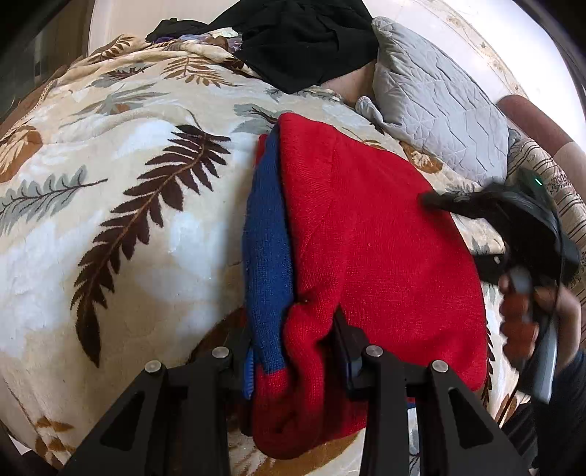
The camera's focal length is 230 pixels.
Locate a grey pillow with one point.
x=439, y=102
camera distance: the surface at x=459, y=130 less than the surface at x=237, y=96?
no
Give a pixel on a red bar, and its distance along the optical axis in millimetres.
No red bar in view, so I can't say.
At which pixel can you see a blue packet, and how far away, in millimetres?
This photo doesn't show any blue packet.
